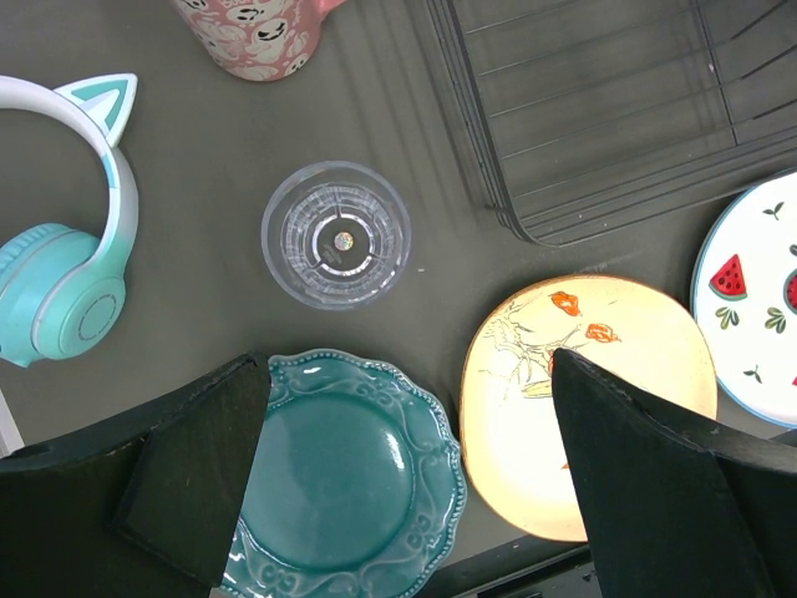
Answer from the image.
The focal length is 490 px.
Trimming the picture from its right side, which would disappear sooner: the pink mug at (262, 40) or the teal cat-ear headphones at (62, 285)?

The pink mug.

The gripper is over the pink mug at (262, 40) and must go to the teal cat-ear headphones at (62, 285). Which way across the image should it move, right or left?

Left.

After applying np.flipud to the image, which would appear lower, the pink mug at (262, 40) or the teal cat-ear headphones at (62, 285)?

The pink mug.

